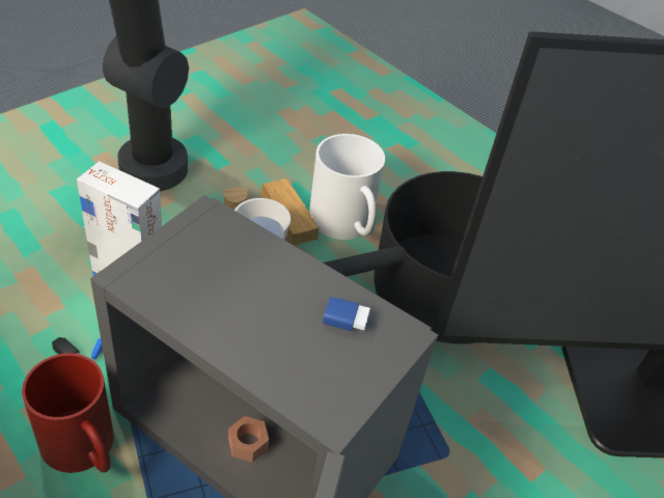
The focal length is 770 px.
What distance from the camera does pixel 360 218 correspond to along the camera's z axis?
1054mm

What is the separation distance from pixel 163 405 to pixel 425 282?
330 millimetres

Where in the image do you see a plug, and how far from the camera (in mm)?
(346, 314), 677 mm

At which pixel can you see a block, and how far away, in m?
(299,213), 1.069 m

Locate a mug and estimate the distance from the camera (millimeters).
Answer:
(65, 396), 814 millimeters

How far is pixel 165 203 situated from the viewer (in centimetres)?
108.8

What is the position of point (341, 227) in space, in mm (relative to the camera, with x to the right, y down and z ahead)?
(13, -29, 1058)

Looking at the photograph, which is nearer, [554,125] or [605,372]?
[554,125]

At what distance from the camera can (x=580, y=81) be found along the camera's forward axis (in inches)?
24.16

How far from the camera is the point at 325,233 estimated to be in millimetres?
1075

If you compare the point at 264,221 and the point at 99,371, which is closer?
the point at 99,371

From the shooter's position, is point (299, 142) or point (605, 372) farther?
point (299, 142)

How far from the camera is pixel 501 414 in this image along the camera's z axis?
899 mm

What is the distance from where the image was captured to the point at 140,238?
84.2cm

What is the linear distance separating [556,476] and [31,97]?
2147 millimetres

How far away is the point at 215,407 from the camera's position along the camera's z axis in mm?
841

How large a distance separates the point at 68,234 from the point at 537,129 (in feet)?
2.146

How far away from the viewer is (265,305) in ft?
2.273

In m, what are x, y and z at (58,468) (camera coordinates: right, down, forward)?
(-0.283, 0.228, 0.783)

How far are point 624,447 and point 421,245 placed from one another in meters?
0.364
